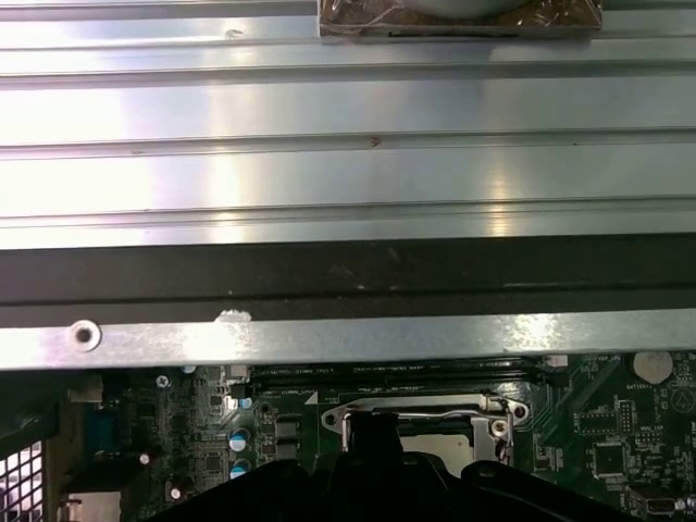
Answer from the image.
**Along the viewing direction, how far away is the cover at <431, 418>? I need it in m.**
0.209m.

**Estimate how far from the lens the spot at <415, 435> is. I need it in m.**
0.206m.

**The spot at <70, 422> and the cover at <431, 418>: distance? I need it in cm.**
16.4cm.

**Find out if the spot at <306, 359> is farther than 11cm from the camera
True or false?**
False.

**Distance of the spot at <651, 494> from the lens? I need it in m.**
0.207m.

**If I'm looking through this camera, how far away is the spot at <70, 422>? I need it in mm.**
188mm.

